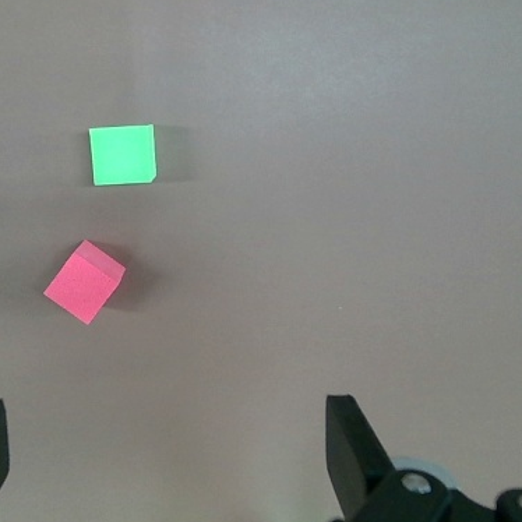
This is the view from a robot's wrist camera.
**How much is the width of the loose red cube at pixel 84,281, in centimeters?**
6.0 centimeters

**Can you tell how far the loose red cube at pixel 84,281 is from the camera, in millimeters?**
586 millimeters

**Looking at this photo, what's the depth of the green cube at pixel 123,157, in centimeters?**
56.6 centimeters

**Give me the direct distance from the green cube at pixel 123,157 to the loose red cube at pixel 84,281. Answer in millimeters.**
142 millimeters

